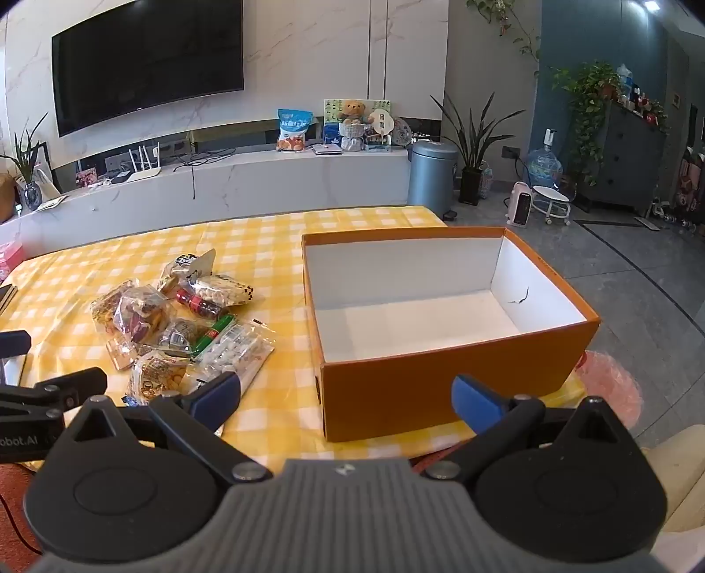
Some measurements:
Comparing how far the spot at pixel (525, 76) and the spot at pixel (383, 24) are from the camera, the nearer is the spot at pixel (383, 24).
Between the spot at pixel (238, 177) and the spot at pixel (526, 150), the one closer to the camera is the spot at pixel (238, 177).
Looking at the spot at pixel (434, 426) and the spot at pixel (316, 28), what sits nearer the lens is the spot at pixel (434, 426).
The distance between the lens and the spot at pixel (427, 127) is 1.8 m.
